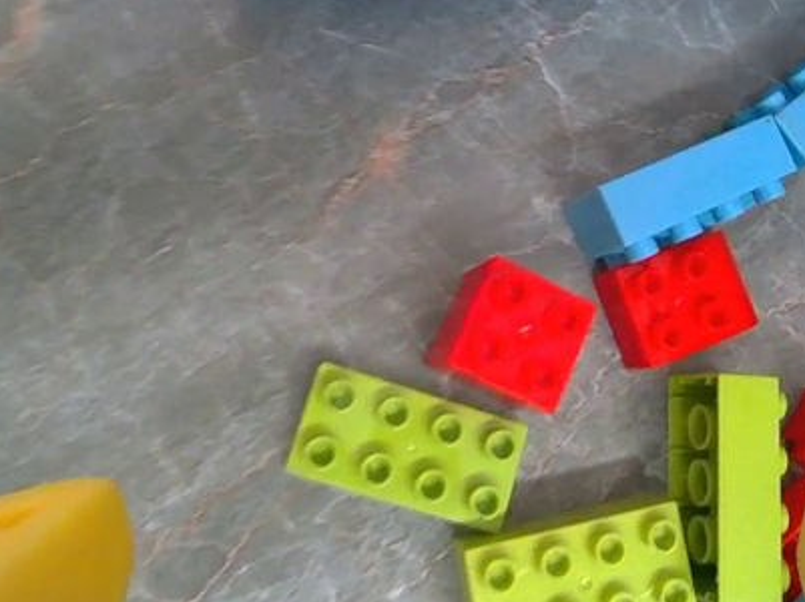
If the green brick @ (x=376, y=438) were pushed directly away from the long blue brick @ (x=657, y=207), would it move to the left or right in the image? Answer: left
To separate the green brick @ (x=376, y=438) from the long blue brick @ (x=657, y=207) by inserting the gripper between them, on which side of the green brick @ (x=376, y=438) does it enter in the image, right or left? Answer: right
